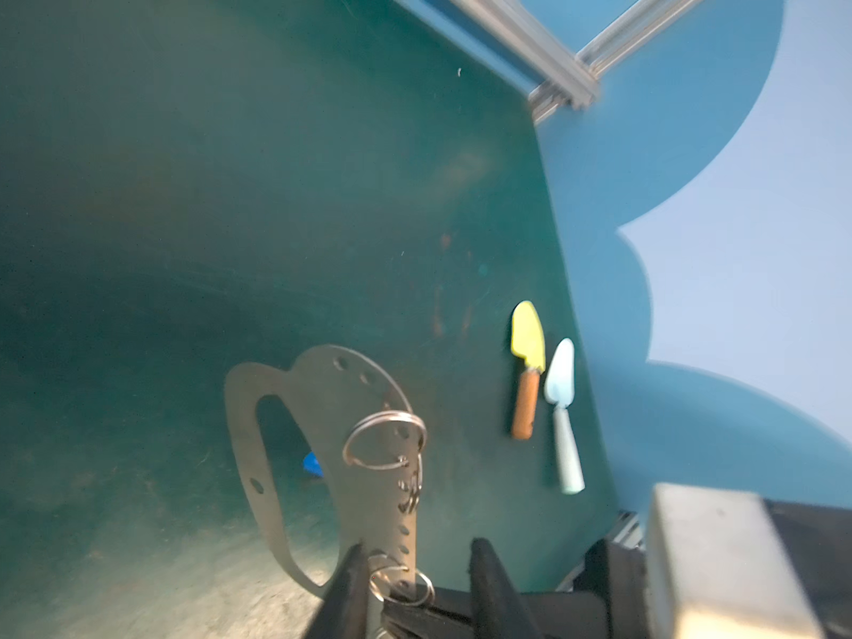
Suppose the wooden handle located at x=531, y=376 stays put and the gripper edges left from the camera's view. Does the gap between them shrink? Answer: No.
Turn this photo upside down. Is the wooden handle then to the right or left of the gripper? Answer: Left.
